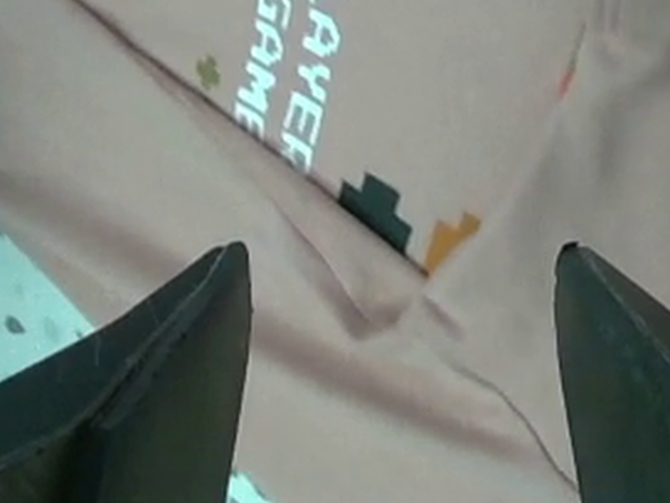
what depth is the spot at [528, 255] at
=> about 9.9 inches
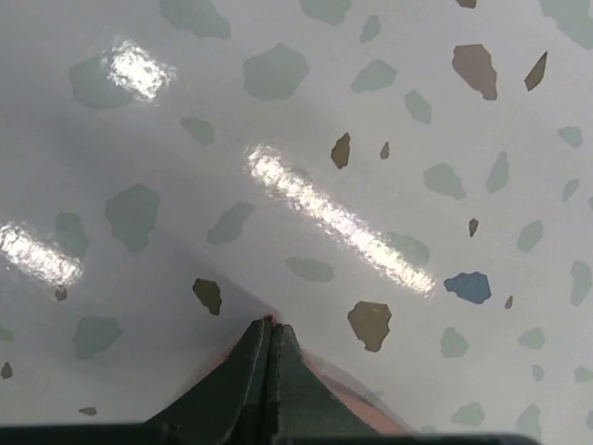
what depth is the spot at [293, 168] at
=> about 5.6 inches
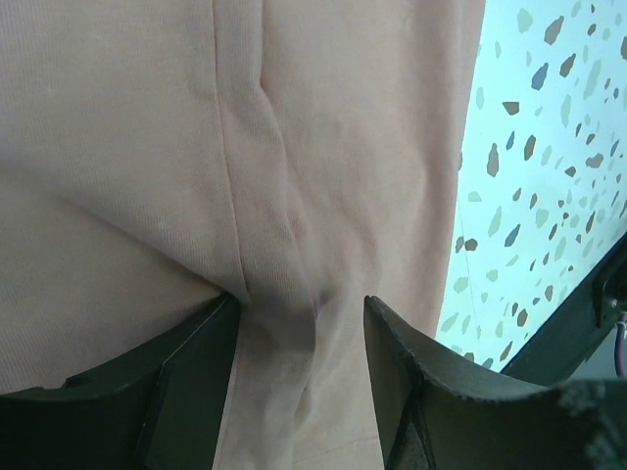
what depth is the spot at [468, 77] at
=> about 7.5 inches
